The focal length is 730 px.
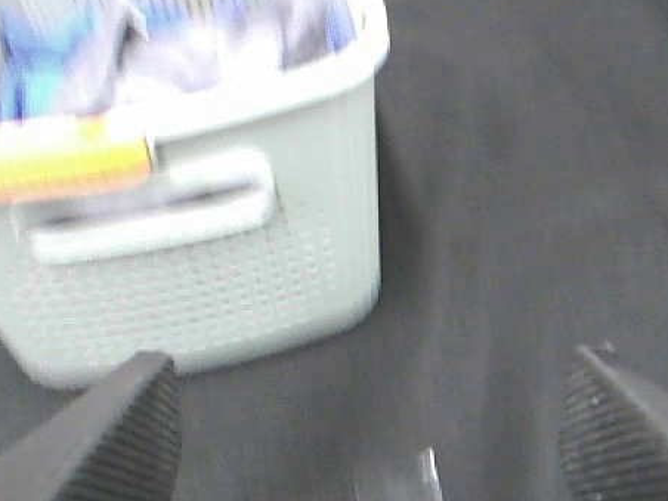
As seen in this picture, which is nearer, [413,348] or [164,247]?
[164,247]

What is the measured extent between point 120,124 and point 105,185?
0.088ft

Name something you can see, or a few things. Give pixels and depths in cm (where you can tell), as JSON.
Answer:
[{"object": "bright blue cloth", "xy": [48, 52], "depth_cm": 55.1}, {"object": "towel", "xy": [260, 33], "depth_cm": 53.7}, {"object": "blurred orange band", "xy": [18, 170]}, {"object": "basket", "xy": [240, 259], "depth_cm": 38.8}]

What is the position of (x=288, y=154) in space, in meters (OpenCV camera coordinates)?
(-0.021, -0.045, 0.339)

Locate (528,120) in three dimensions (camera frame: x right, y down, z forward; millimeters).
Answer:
(161, -108, 594)

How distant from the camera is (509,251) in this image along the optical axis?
500 mm

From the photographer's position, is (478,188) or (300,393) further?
(478,188)

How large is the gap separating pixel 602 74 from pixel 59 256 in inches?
18.93

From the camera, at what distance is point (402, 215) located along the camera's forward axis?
0.534m

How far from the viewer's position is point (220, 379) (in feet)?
1.488

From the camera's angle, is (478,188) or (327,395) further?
(478,188)

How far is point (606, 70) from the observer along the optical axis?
63.1 centimetres

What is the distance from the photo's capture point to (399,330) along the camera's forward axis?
1.526 feet

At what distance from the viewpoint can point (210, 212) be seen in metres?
0.359

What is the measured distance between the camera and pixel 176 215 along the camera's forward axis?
0.359 m

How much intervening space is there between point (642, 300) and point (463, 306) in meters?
0.114

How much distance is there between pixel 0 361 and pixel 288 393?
0.187 m

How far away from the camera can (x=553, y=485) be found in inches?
15.34
